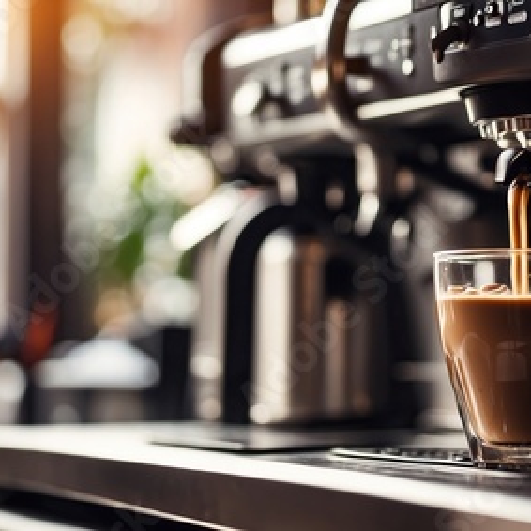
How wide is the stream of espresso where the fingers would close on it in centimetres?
0.7 centimetres

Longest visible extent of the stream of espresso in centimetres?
4.4 centimetres

